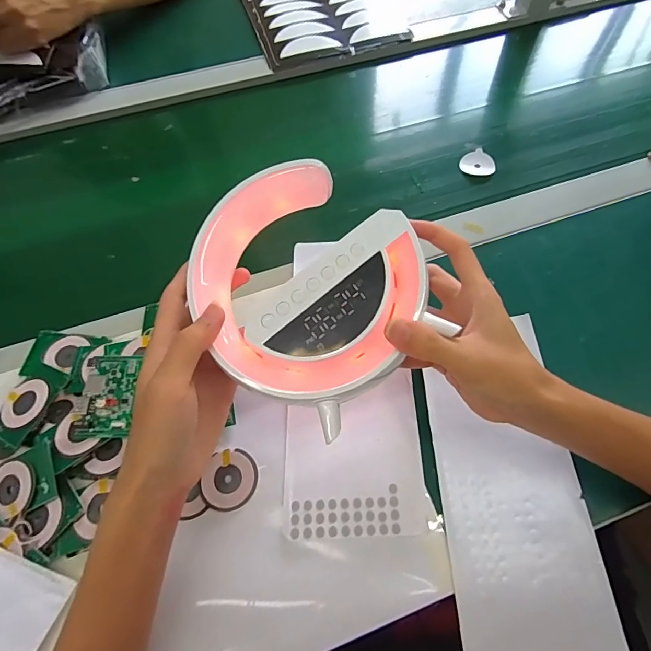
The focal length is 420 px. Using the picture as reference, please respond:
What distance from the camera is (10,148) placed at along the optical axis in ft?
1.94

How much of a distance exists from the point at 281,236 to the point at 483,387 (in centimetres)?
26.3

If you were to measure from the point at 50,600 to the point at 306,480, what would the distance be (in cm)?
17.3

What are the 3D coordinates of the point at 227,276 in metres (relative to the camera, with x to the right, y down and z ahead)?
(-0.066, -0.035, 0.292)

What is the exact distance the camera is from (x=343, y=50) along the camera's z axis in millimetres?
539

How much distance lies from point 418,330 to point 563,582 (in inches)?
8.05

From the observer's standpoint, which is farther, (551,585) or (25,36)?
(25,36)

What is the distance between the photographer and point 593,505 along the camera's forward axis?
30.0 cm

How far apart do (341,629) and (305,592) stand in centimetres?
3.1

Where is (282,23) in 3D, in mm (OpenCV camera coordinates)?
(-60, -434, 570)

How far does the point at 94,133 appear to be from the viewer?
603 millimetres

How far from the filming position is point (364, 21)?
562 millimetres

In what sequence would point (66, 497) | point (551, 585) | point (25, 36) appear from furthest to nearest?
1. point (25, 36)
2. point (66, 497)
3. point (551, 585)

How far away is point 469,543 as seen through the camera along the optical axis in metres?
0.30

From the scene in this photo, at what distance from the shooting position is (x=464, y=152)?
0.47 meters

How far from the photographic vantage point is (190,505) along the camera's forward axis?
320 mm

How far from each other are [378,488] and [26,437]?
26.5 centimetres

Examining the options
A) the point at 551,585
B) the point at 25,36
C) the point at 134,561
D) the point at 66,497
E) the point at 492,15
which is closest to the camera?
the point at 134,561

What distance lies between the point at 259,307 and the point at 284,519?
0.16 meters

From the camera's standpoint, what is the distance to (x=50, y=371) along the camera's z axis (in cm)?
35.8

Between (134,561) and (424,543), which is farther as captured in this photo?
(424,543)

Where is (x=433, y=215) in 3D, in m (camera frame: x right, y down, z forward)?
(0.119, -0.120, 0.438)

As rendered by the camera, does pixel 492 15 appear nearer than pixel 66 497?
No
